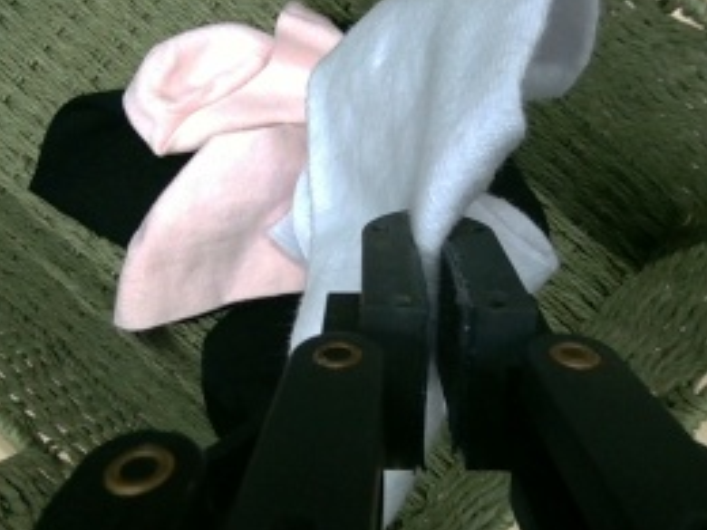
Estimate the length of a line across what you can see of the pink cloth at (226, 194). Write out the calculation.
True size ≈ 12.8 cm
Edges: (221, 305), (235, 25)
Size in pixels = √((235 − 221)² + (305 − 25)²) = 280 px
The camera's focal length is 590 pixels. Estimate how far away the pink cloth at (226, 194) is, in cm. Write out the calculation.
Distance from the camera = focal length × true size ÷ size in pixels = 590 × 12.8 ÷ 280 = 27.0 cm
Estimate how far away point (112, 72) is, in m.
0.289
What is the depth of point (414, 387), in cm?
7.9
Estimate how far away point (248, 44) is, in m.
0.271
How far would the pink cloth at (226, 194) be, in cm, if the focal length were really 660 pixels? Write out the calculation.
Distance from the camera = focal length × true size ÷ size in pixels = 660 × 12.8 ÷ 280 = 30.2 cm
